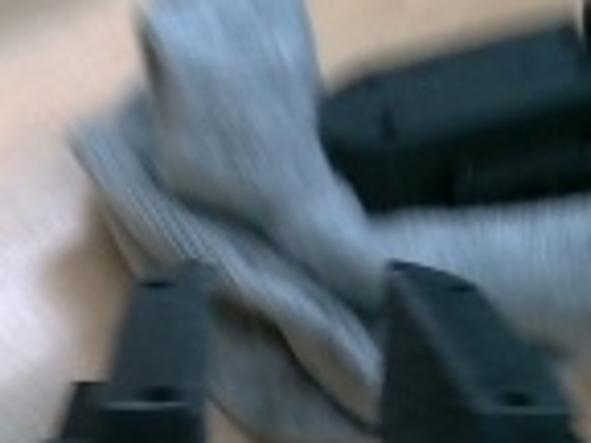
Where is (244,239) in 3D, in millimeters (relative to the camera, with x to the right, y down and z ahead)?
(-7, 3, 123)

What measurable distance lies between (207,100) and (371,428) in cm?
5.2

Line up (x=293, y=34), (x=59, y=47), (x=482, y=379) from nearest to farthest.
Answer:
(x=482, y=379)
(x=293, y=34)
(x=59, y=47)

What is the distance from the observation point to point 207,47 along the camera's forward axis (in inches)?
4.51

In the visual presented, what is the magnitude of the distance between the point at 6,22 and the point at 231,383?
0.084 m

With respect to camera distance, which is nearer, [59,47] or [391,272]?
[391,272]

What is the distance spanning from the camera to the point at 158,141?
0.404 ft

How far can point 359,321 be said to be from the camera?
123 millimetres

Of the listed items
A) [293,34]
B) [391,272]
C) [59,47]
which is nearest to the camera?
[391,272]

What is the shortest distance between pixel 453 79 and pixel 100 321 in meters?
0.062

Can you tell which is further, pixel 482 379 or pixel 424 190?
pixel 424 190

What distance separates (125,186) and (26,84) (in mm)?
44

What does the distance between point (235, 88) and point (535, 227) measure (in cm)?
4.3

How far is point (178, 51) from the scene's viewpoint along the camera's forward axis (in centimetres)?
11.3

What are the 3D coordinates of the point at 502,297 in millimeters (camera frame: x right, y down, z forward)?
(27, 10, 120)

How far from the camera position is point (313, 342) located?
0.122 metres

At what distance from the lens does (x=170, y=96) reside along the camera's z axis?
116 millimetres

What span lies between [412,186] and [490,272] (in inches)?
0.63

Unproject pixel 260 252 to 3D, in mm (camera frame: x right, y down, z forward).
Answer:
(-5, 4, 123)

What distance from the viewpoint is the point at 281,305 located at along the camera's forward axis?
0.121 meters

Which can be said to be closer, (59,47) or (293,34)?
(293,34)

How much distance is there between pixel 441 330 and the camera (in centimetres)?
8.5

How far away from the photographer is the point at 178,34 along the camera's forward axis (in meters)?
0.114
